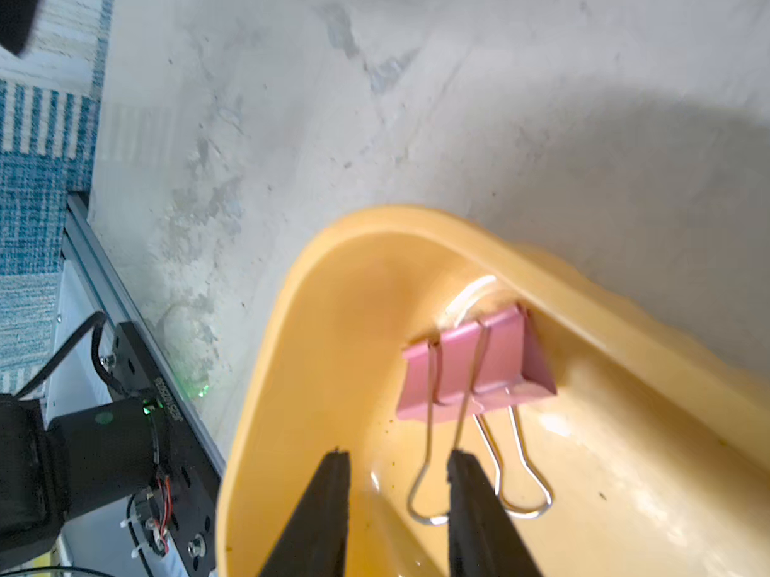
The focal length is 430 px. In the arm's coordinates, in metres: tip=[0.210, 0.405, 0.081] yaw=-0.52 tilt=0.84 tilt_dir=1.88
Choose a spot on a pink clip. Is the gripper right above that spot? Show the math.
Pink clip: at (515, 375)
Going straight down, the gripper lands at: (516, 411)
Gap right in the image ≈ 0.009 m
Gap up in the image ≈ 0.016 m
Image right, in the arm's axes = (cos(yaw), sin(yaw)) = (cos(-0.52), sin(-0.52)) = (0.868, -0.497)
Image up, in the arm's axes = (-sin(yaw), cos(yaw)) = (0.497, 0.868)
Move = gap right × image right + gap up × image up = 0.009 × (0.868, -0.497) + 0.016 × (0.497, 0.868) = (0.016, 0.009) m
New position = tip + move = (0.210, 0.405) + (0.016, 0.009) = (0.226, 0.414) m
Length of the move = √(0.016² + 0.009²) = 0.018 m
Lined up (within 0.02 m)? 0.018 < 0.02, so yes
